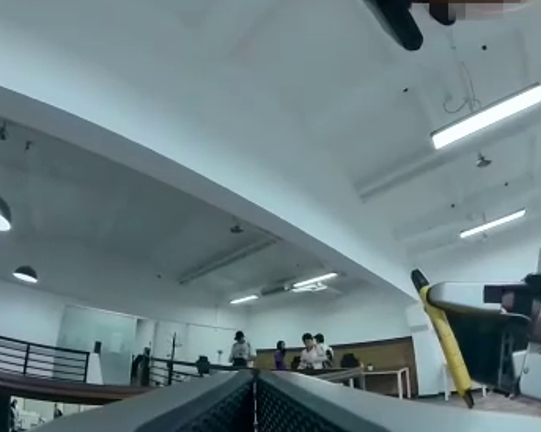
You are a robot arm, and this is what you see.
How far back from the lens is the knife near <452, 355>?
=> 0.19 m.
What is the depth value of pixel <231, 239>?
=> 5.50 m.
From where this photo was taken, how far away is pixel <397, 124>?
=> 3.03 m.
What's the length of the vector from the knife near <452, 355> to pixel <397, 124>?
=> 3.52 m.
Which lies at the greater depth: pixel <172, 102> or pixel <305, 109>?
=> Pixel <305, 109>.
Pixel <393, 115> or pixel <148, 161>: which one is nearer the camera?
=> Pixel <148, 161>.
